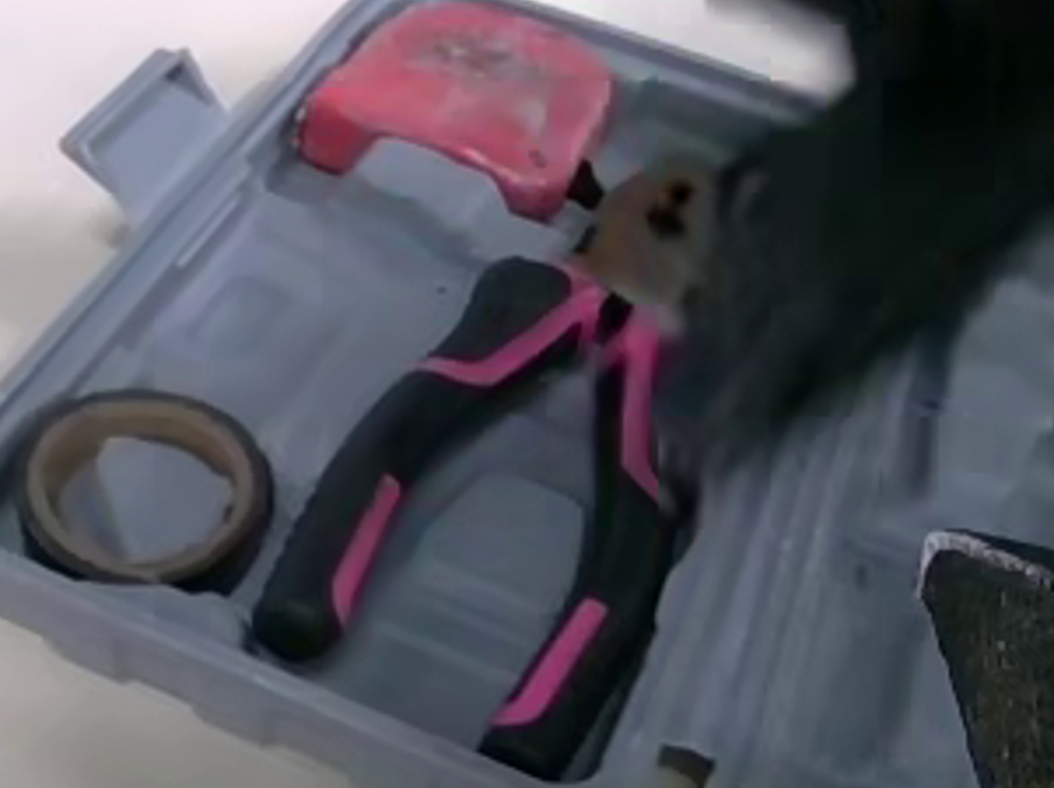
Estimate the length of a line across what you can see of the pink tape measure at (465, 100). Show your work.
Physical size ≈ 6.1 cm
Edges: (334, 70), (604, 132)
Size in the image = √((604 - 334)² + (132 - 70)²) = 277 px
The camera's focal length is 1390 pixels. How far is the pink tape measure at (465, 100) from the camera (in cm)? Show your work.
Distance from the camera = focal length · physical size / size in the image = 1390 · 6.1 / 277 = 30.6 cm
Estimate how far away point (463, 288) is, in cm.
27.8
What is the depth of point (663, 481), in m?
0.238
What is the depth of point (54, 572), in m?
0.215
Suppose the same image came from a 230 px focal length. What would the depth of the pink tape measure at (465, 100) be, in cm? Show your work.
Distance from the camera = focal length · physical size / size in the image = 230 · 6.1 / 277 = 5.1 cm
